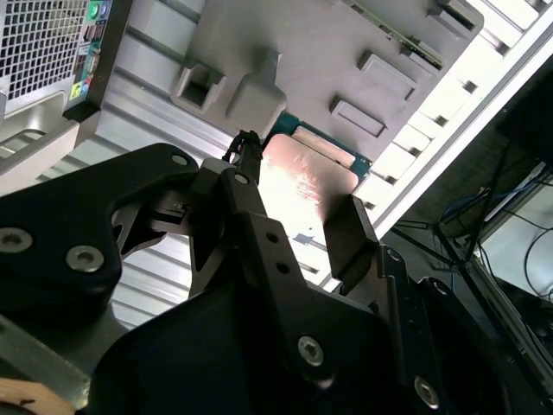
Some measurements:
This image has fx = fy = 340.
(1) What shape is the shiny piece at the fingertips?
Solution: It's a flat, roughly square plate with rounded corners.
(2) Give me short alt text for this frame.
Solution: Black gripper with shiny plate over grey fixture
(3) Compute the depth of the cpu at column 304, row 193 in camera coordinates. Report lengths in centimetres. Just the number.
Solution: 14.9
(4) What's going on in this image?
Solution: A black gripper is over a grey plastic fixture on a ribbed light surface, with a shiny metallic plate at its fingertips and a panel of computer ports at the upper left.
